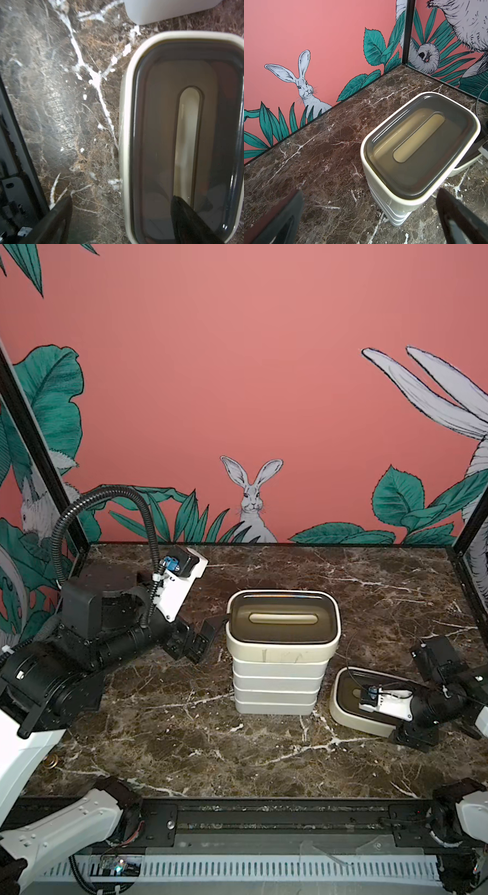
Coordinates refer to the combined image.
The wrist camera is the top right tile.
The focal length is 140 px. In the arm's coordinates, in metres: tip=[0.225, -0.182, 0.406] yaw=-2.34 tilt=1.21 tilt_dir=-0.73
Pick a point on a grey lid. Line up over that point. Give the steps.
Grey lid: pixel (418, 145)
Where the gripper would land: (382, 238)
Error right in the picture ~ 0.071 m
Error up in the picture ~ 0.087 m
Picture right, in the arm's axes = (cos(yaw), sin(yaw)) = (cos(-2.34), sin(-2.34)) = (-0.696, -0.718)
Picture up, in the arm's axes = (-sin(yaw), cos(yaw)) = (0.718, -0.696)
Move = error right * picture right + error up * picture up = 0.071 * (-0.696, -0.718) + 0.087 * (0.718, -0.696) = (0.013, -0.112) m
Goal = tip + move = (0.225, -0.182) + (0.013, -0.112) = (0.238, -0.294) m
Distance to move = sqrt(0.013**2 + (-0.112)**2) = 0.113 m
Lined up to begin with (within 0.02 m)? 0.113 >= 0.02, so no
